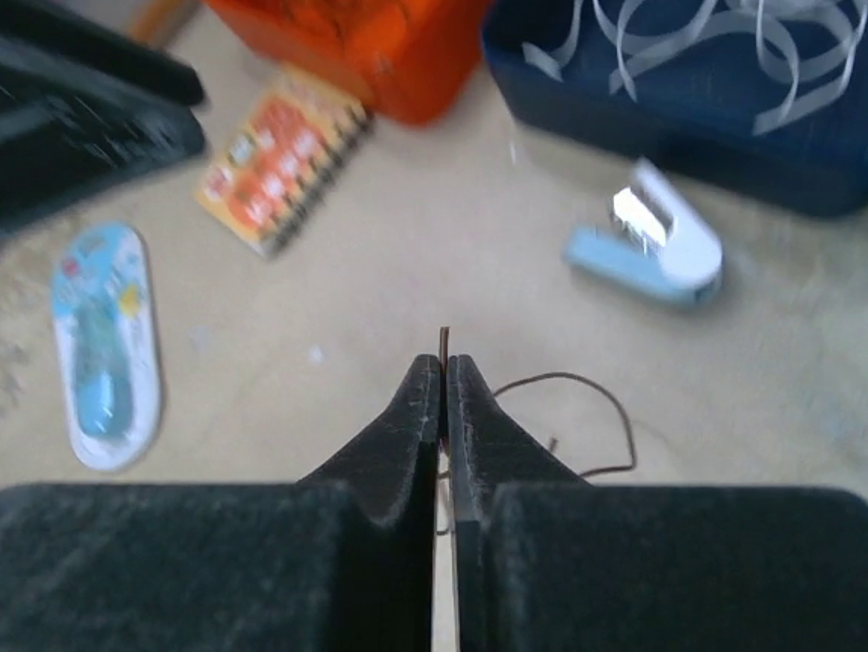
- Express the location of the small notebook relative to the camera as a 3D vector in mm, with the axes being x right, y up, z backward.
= [-102, 83, -394]
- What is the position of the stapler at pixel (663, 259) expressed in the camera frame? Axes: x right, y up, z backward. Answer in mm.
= [90, 17, -279]
